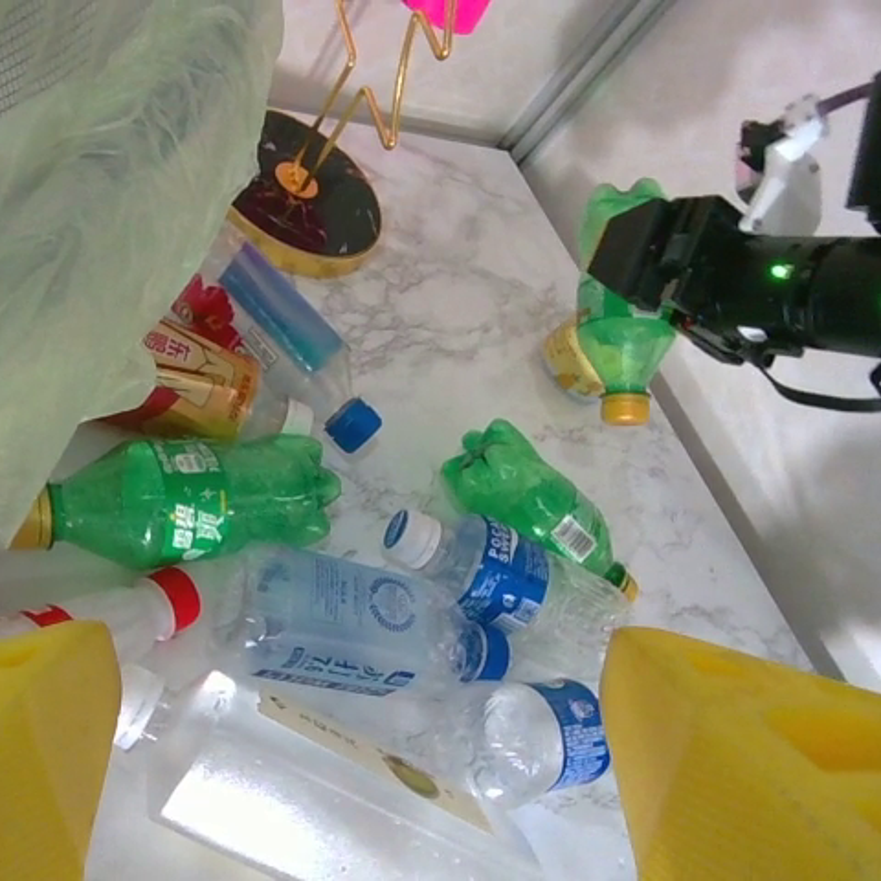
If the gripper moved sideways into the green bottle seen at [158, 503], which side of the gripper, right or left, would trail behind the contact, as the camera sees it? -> Right.
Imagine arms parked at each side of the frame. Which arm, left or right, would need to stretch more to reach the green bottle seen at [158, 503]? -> Right.
